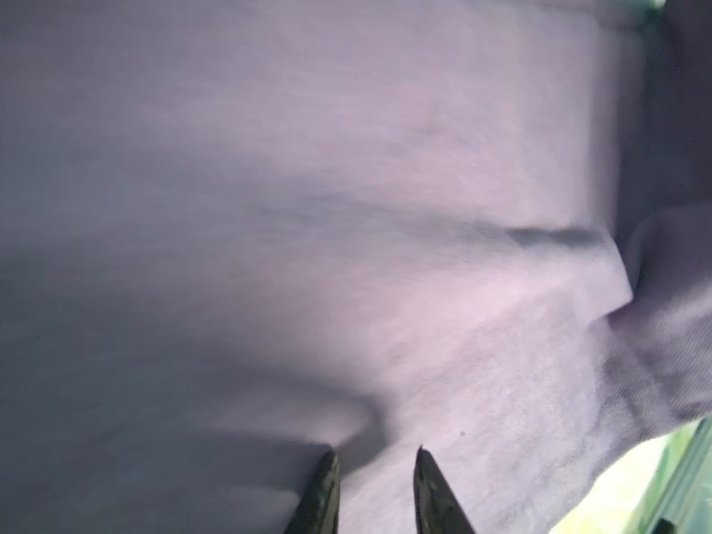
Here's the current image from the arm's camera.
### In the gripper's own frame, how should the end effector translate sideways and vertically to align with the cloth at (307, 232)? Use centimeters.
1.7cm left, 6.5cm up

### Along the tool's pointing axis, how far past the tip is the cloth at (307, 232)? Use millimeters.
16mm

